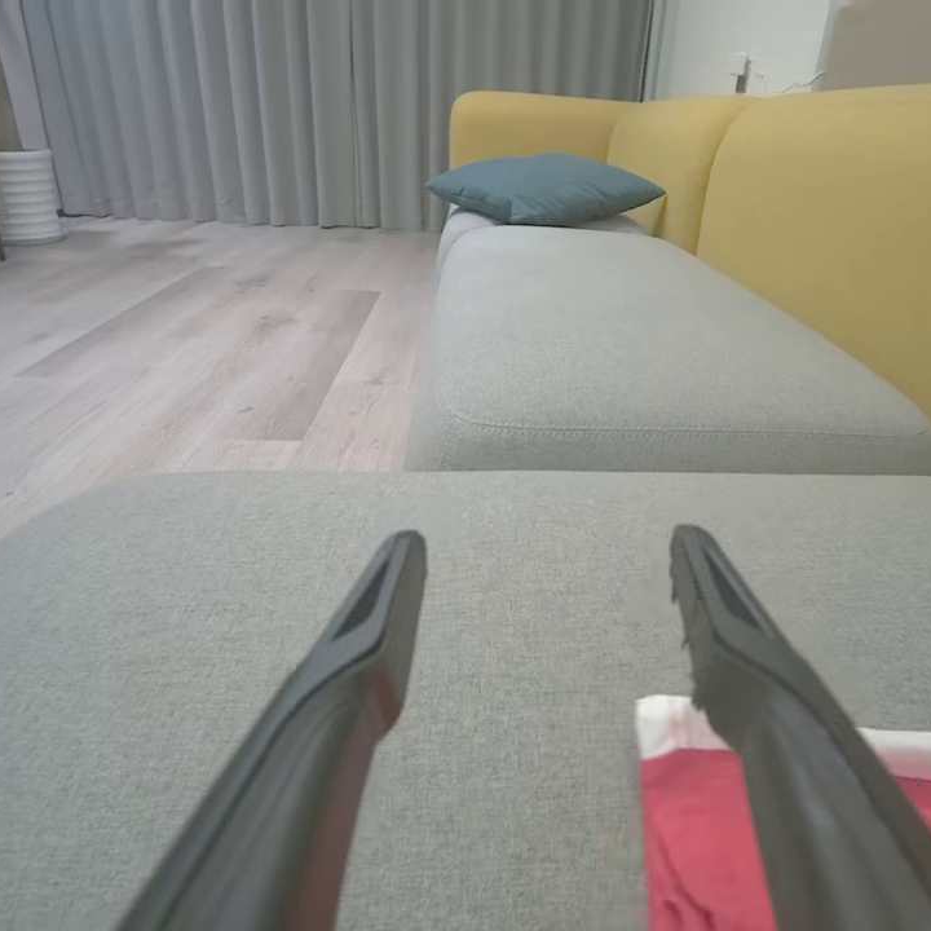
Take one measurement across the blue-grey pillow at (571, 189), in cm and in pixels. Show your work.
Actual size ≈ 63.3 cm
Edge pixels: (429, 189), (661, 189)
Apparent size = 661 - 429 = 232 px
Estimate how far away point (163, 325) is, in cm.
180.4
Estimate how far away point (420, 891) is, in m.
0.19
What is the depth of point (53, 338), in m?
1.66
